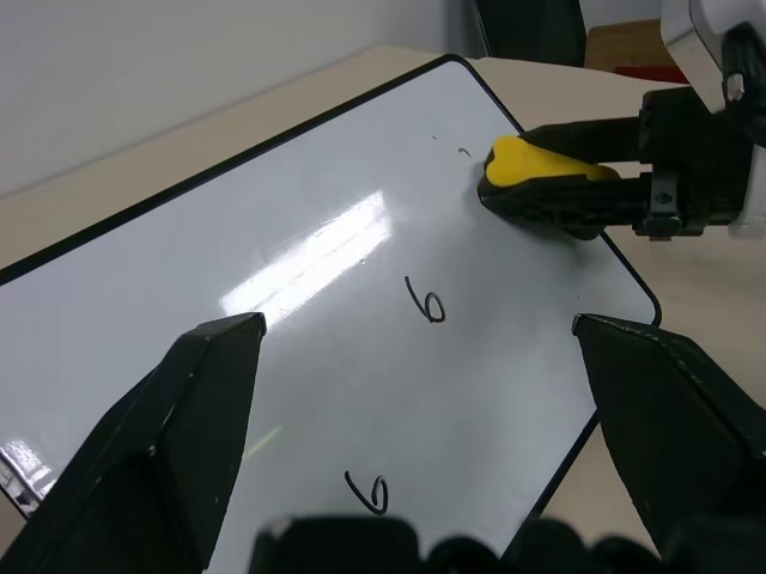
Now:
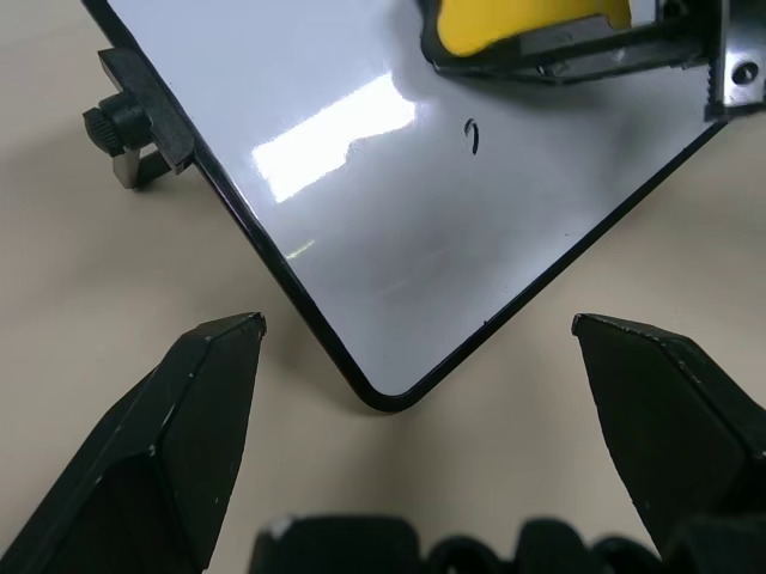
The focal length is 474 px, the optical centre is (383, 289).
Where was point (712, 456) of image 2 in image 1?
on the gripper
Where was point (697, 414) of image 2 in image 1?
on the gripper
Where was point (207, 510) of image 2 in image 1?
on the gripper
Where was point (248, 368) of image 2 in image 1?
on the gripper
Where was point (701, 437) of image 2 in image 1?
on the gripper
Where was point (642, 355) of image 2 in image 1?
on the gripper
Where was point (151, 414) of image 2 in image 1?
on the gripper
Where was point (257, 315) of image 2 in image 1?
on the gripper
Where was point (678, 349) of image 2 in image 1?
on the gripper
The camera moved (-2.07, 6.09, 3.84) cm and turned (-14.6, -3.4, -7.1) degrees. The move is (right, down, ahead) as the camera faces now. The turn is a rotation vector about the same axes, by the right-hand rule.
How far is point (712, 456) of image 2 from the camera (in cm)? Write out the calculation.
In image 1: it moves with the camera, so can't triangulate
Depth: about 6.4 cm
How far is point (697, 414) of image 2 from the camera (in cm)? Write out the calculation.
In image 1: it moves with the camera, so can't triangulate
Depth: about 6.6 cm
